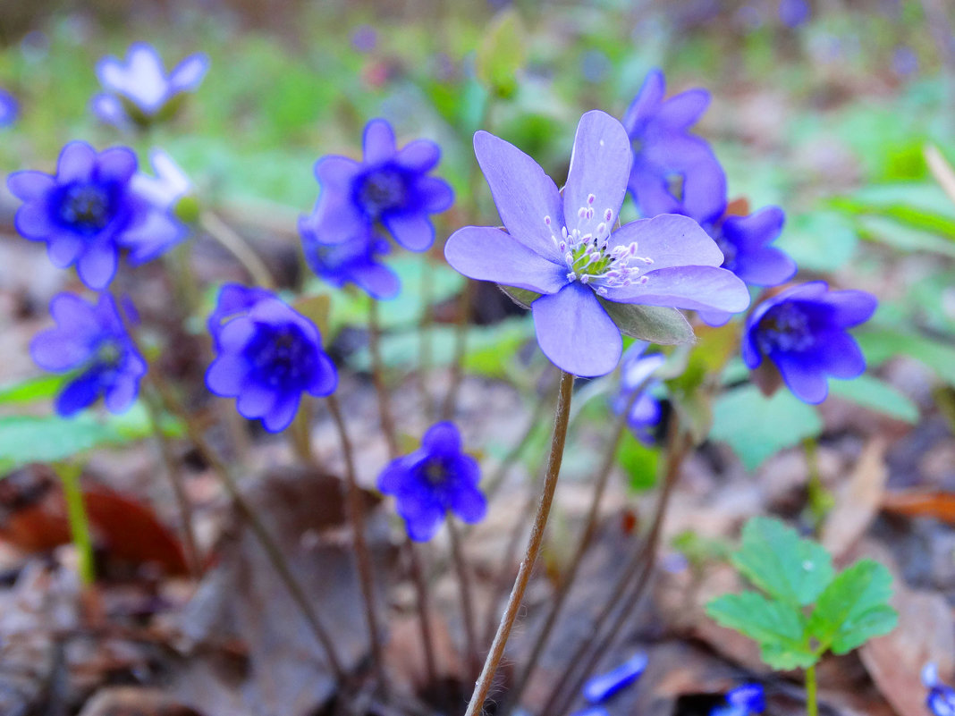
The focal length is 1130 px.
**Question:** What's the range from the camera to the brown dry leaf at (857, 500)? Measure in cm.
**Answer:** 17.8

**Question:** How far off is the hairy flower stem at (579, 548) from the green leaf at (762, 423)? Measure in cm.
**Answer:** 3.8

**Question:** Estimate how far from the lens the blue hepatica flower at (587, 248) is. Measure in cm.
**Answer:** 10.5

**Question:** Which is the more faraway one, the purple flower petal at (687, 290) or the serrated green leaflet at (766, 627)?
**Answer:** serrated green leaflet

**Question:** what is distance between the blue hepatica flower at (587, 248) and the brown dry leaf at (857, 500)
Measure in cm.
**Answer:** 9.4

